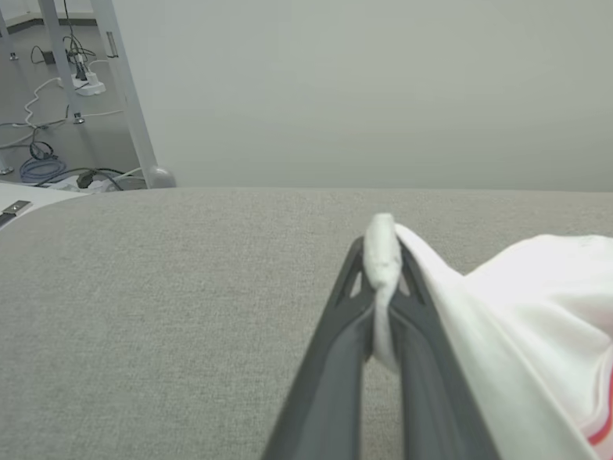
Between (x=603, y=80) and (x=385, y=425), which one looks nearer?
(x=385, y=425)

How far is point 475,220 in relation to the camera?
1.142ft

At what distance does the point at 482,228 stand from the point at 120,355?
30.1 cm

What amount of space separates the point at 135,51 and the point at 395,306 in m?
0.617

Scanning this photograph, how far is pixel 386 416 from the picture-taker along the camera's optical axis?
0.206 meters

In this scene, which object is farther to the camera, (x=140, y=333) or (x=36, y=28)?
(x=36, y=28)

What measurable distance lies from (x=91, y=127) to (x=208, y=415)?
4.964ft

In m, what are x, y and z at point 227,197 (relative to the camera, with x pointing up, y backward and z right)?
(0.034, -0.407, -0.079)

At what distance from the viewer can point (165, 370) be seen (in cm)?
24.3

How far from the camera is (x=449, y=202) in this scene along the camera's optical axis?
37.9 cm

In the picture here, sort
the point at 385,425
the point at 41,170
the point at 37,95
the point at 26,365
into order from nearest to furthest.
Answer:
the point at 385,425, the point at 26,365, the point at 41,170, the point at 37,95

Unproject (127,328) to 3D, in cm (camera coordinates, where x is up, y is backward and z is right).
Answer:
(-6.5, -27.1, -11.7)

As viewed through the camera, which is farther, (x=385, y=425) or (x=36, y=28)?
(x=36, y=28)

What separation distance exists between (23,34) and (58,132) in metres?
1.494

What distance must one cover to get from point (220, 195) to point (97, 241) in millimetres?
118

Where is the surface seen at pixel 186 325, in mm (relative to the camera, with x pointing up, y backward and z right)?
(-64, -267, -79)

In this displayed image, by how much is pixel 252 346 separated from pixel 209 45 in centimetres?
45.8

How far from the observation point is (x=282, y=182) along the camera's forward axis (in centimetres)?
67.9

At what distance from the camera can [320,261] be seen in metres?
0.307

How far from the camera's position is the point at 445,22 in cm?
48.5

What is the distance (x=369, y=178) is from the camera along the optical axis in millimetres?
657

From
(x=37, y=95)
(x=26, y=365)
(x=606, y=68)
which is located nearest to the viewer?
(x=26, y=365)

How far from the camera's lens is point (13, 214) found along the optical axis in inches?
28.82
